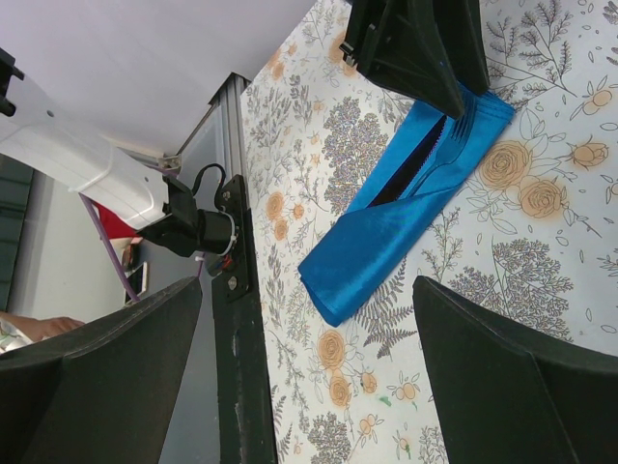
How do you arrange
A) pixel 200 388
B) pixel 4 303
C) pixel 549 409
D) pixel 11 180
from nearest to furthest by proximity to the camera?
pixel 549 409 → pixel 200 388 → pixel 4 303 → pixel 11 180

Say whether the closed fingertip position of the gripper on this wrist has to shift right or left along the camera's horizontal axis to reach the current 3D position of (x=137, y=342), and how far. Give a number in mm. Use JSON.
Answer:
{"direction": "left", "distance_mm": 42}

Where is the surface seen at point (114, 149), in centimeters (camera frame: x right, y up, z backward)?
(-22.2, 9.9, -43.0)

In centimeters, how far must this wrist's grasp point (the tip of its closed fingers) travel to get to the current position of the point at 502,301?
19.1

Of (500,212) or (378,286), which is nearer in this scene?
(500,212)

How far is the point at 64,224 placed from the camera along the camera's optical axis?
7.435 feet

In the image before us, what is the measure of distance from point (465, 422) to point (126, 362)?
88mm

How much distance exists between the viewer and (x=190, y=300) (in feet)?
0.447

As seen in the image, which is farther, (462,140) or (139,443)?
(462,140)

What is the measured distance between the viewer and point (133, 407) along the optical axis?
9.4cm

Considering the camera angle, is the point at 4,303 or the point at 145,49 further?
the point at 4,303

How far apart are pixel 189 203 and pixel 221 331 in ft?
0.647

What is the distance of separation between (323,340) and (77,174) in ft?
1.036

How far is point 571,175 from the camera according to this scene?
0.255m

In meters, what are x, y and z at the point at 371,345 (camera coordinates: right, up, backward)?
(0.058, -0.103, -0.356)

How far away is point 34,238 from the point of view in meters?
2.144

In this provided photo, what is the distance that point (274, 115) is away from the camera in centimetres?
56.8

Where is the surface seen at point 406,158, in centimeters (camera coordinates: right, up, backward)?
(9.0, 7.3, -35.4)

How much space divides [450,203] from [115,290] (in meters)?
2.410

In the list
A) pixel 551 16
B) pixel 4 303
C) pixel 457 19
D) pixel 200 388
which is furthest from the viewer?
pixel 4 303

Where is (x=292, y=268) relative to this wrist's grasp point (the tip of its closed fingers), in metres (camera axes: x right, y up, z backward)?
(-0.020, -0.020, -0.319)

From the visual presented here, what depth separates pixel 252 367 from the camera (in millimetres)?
495

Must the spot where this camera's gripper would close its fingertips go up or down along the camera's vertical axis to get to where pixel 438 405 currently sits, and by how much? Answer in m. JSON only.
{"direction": "down", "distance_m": 0.035}

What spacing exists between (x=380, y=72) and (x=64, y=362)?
0.281m

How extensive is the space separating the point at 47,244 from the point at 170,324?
253.5cm

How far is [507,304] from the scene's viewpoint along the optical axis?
0.272m

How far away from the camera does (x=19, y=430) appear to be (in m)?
0.060
